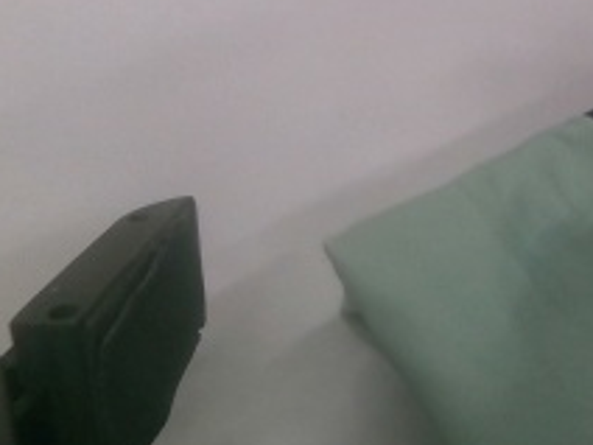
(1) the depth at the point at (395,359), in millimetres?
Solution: approximately 101 millimetres
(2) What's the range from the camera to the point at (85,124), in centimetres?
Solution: approximately 13.7 centimetres
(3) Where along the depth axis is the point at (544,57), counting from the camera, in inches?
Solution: approximately 6.3 inches
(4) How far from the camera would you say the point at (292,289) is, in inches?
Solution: approximately 4.8 inches
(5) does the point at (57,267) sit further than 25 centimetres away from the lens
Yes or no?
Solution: no
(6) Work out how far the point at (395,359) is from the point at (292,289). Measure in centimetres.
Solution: approximately 3.0 centimetres
